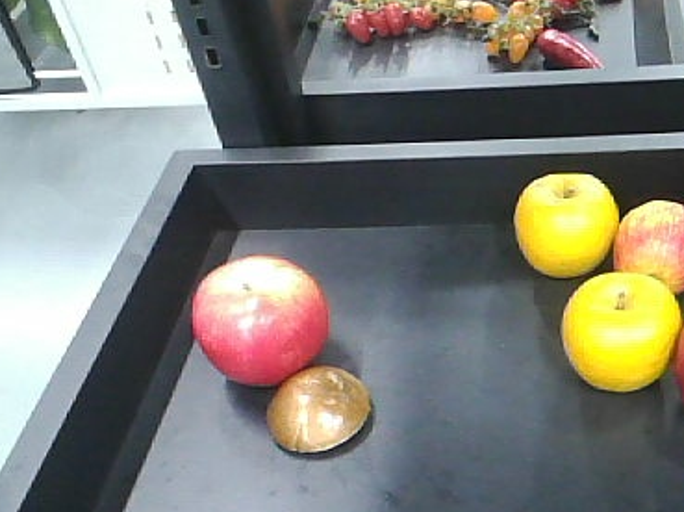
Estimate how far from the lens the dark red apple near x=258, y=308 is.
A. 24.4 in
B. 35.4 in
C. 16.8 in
A

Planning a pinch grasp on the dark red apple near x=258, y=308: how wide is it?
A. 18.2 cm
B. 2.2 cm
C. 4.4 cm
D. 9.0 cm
D

